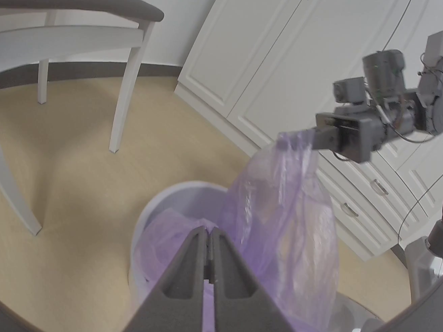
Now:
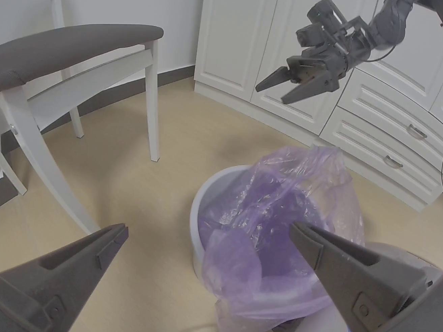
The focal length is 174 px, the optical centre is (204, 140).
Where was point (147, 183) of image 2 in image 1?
[97, 173]
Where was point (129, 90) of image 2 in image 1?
[109, 70]
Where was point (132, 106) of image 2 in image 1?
[106, 88]
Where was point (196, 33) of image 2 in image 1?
[194, 36]
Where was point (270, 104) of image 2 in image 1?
[245, 126]
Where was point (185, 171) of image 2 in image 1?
[141, 171]
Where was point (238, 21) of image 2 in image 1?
[239, 37]
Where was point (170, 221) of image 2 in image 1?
[112, 221]
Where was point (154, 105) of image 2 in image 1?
[128, 91]
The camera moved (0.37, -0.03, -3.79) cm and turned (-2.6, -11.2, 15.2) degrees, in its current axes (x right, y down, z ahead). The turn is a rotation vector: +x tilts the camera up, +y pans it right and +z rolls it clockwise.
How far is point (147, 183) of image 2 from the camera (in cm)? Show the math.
Same point in image 1: (97, 173)
Lens distortion: too large to triangulate
Depth by eye: about 54.2 cm
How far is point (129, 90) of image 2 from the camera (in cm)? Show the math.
Same point in image 1: (109, 70)
Lens distortion: too large to triangulate
Depth by eye: about 96.0 cm
